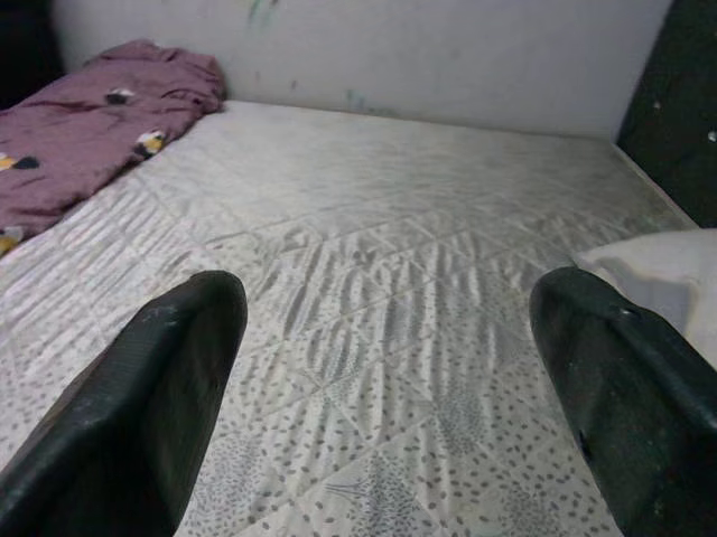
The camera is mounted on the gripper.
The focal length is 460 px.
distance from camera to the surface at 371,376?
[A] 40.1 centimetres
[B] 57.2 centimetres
B
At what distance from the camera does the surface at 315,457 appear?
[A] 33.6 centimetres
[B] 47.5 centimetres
B
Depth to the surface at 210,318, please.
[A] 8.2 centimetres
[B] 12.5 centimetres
A
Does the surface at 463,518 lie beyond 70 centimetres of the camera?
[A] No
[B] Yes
A
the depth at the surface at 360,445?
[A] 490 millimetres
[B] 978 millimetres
A
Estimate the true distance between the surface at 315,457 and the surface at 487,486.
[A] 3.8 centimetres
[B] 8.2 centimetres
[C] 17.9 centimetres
C
